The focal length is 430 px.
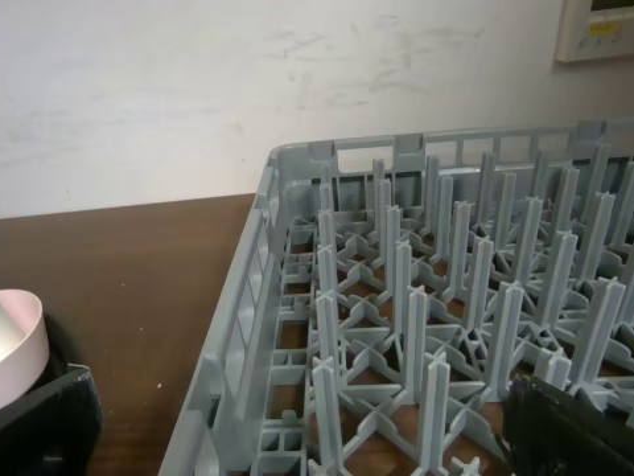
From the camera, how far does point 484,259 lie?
31.0 centimetres

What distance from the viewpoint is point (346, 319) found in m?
0.352

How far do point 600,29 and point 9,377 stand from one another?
70.3cm

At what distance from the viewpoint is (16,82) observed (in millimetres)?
539

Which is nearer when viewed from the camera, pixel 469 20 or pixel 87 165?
pixel 469 20

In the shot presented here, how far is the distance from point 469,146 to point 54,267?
0.504 m

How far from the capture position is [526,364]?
0.987ft

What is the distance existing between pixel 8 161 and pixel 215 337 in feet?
1.864

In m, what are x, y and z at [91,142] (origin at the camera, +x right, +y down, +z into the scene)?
(-0.314, -0.134, 0.582)

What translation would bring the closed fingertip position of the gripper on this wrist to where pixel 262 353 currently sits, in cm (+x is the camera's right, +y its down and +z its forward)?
(-3.3, 4.2, 18.8)

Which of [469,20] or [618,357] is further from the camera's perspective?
[469,20]

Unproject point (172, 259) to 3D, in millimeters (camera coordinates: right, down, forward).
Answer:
(-166, 25, 486)

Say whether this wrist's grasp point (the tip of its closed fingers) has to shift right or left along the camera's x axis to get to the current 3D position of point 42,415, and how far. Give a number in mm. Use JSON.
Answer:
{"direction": "left", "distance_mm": 44}

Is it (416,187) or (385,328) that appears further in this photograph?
(416,187)

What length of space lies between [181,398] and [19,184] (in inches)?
19.36

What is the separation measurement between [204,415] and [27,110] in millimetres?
565

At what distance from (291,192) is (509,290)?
284 mm

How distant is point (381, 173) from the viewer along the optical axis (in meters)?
0.460

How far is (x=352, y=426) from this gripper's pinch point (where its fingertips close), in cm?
19.3

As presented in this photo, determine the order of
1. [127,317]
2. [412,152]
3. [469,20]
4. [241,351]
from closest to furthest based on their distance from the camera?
[241,351] < [127,317] < [412,152] < [469,20]

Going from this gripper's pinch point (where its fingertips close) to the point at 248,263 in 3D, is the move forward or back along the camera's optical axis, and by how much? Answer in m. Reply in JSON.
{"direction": "forward", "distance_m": 0.186}

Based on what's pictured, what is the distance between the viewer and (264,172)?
0.403 metres

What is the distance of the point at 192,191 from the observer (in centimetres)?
62.4

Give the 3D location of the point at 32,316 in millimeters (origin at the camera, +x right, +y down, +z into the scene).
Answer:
(-229, 63, 335)

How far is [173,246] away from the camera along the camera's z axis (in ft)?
1.685

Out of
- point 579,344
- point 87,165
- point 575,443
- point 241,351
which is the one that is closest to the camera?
point 575,443

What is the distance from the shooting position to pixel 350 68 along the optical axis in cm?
54.7
